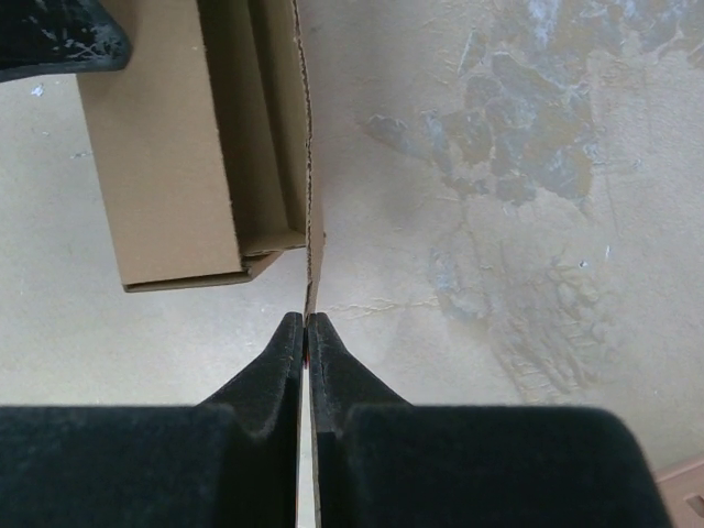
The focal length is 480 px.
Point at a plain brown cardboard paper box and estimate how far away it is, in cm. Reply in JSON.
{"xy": [199, 116], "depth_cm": 16.0}
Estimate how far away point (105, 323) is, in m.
0.285
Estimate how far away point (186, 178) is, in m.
0.165
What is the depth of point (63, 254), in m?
0.279
